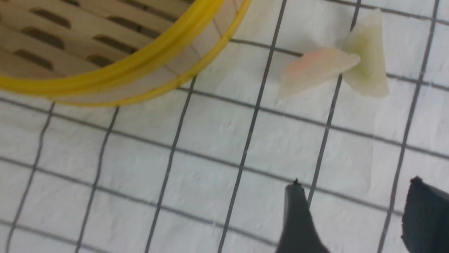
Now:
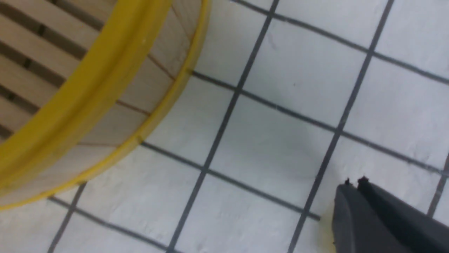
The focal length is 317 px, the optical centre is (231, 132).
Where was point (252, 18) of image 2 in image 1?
out of view
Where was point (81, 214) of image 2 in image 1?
[196, 94]
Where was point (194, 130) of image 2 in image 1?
[261, 27]
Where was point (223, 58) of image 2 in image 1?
out of view
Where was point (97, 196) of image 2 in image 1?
[205, 80]
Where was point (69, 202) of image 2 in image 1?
[188, 87]
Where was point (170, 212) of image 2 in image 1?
[254, 83]
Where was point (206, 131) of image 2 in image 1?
[269, 26]
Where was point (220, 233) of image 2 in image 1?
[289, 90]
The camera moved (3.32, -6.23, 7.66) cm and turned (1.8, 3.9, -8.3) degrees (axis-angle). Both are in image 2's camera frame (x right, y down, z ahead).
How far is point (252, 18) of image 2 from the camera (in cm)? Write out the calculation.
In image 1: out of view, so can't triangulate
Depth ≈ 15.3 cm
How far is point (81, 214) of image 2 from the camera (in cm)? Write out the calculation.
In image 1: (196, 94)
Lens distortion: small
With the camera's turn undone = (196, 94) rotated by (-1.8, -3.9, 8.3) degrees = (179, 97)
Shift in y = 97 - 214 = -117 px
Pixels from centre = 97 - 132 = -35 px
Depth = (focal length · move down - pixels from centre · move ahead) / shift = (317 · (-6.23) - (-35) · 7.66) / (-117) = (-1974.91 - (-268.1)) / (-117) = -1706.81 / (-117) = 14.6 cm
